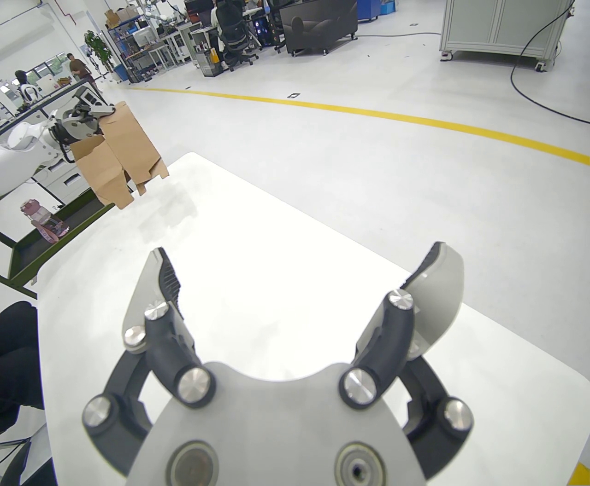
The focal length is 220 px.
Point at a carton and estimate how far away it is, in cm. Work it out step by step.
Location: (117, 156)
Endpoints: (85, 179), (147, 137)
Span in pixels = sqrt((147 - 85)^2 + (179 - 137)^2) = 75 px
True span: about 15.9 cm
Depth = focal length * true span / span in pixels = 220 * 15.9 / 75 = 46.6 cm
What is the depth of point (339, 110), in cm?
184.0
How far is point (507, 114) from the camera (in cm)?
141.1
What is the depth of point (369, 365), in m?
0.060
